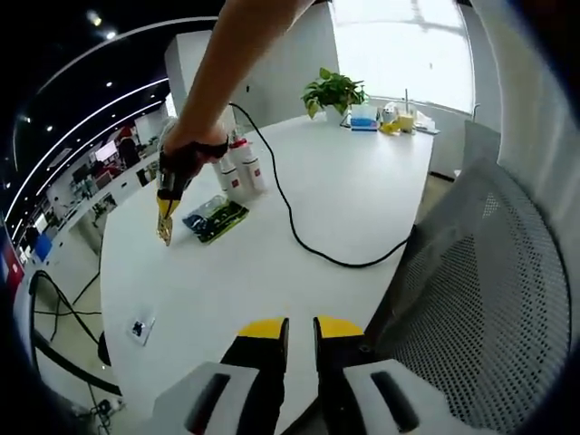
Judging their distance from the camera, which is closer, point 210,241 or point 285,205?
point 210,241

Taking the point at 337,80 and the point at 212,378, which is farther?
the point at 337,80

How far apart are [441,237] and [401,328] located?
4.64 inches

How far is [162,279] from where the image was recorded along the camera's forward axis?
25.9cm

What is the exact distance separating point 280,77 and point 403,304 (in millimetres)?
3162

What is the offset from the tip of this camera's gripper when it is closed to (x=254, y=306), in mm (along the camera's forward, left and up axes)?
(89, 51, -43)

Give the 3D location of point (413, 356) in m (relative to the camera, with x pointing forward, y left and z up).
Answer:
(0.119, -0.102, -0.114)

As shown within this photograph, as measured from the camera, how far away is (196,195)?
48.9cm

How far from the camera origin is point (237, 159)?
1.221ft

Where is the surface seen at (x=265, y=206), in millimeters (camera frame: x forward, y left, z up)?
(381, 66, 46)

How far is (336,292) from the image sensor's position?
215 millimetres

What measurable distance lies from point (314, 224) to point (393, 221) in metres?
0.14

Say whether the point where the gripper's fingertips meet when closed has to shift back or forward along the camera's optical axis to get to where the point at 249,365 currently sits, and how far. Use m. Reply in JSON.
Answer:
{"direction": "back", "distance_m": 0.063}

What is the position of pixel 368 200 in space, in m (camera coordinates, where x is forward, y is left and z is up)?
(0.349, -0.134, 0.055)

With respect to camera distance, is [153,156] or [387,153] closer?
[387,153]

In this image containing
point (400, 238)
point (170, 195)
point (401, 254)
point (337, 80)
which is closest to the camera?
point (401, 254)

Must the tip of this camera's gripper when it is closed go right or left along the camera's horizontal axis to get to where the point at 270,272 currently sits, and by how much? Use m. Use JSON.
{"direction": "left", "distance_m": 0.035}

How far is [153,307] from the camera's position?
0.21 m

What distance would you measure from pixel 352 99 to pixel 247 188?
3.051 ft

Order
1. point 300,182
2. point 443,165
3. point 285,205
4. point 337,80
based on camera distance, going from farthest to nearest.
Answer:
point 443,165 → point 337,80 → point 300,182 → point 285,205

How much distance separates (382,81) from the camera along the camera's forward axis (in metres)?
1.64

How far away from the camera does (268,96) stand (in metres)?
2.53

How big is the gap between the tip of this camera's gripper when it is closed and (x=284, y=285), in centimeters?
11.2

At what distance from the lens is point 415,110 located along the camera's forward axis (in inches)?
27.21

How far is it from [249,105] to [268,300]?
11.607ft

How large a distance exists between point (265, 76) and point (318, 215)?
3.17 meters

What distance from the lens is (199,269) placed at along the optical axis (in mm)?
270
